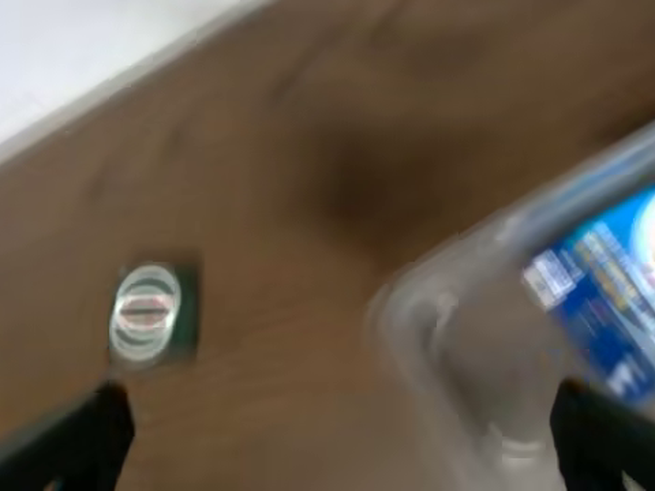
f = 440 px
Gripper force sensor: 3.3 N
Input: Guess how far the point at [587, 205] is from the lens.
Output: That's 26.9 cm.
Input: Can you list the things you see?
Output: Small green item, clear plastic bin, blue package
Input: What is the distance between the point at [448, 377] and the blue box @ [629, 307], measured point to point?
Output: Straight line: 11.2 cm.
Input: what depth is the blue box @ [629, 307] at
Output: About 24.3 cm.
Input: How far are the point at [556, 168] and the point at [59, 269] from each other?
Output: That's roughly 41.7 cm.
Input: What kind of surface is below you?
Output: It is a brown surface that looks like wood.
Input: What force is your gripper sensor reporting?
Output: My gripper force sensor reads 3.3 N.
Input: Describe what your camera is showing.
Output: A blurry view from above shows a small green item with a pale, ringed face on a brown surface, with a clear bin holding a blue package to the right and dark gripper tips at the bottom corners.
